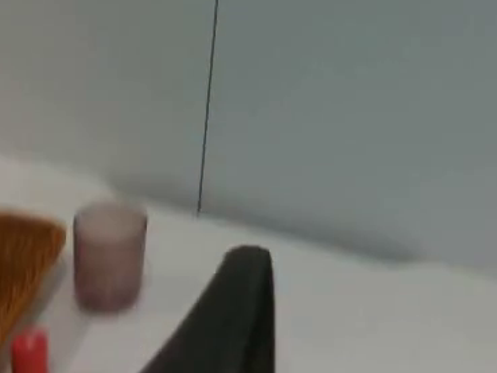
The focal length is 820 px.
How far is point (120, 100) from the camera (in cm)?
100.1
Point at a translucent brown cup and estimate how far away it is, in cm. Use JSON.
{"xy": [111, 229], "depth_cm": 81.9}
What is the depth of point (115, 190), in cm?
105.2
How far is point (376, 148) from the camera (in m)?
0.932
